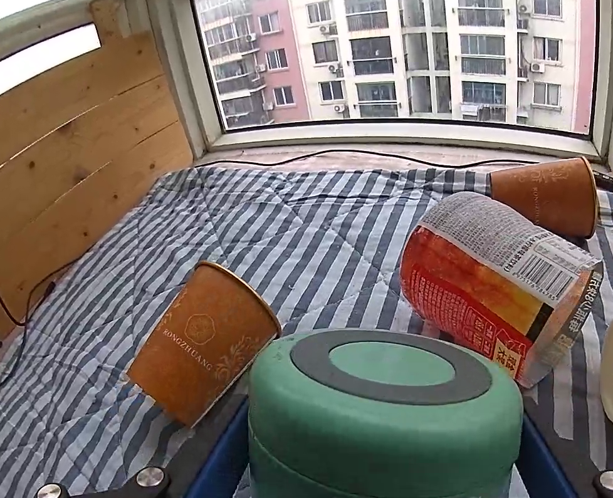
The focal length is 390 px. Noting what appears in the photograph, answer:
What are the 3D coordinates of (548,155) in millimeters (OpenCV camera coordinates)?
(323, -140, 447)

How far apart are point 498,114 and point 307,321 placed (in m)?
0.44

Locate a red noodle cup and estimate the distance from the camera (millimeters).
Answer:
(494,287), 168 millimeters

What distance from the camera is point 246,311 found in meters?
0.22

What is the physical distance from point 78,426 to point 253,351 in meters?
0.16

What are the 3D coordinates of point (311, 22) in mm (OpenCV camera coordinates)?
(-9, -361, 543)

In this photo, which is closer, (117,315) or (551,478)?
(551,478)

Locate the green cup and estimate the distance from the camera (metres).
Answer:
(385,463), 0.064 metres

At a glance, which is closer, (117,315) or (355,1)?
(117,315)

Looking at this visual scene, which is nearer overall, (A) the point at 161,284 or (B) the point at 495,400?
(B) the point at 495,400

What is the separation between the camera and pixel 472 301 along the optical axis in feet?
0.58

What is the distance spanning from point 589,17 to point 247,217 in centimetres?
50.8

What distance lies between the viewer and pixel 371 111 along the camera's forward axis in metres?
0.60

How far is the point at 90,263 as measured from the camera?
440 mm

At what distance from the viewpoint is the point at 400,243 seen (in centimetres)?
32.2

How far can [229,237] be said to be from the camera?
1.307 feet

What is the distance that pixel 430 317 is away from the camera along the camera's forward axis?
0.701ft

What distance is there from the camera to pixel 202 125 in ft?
2.29
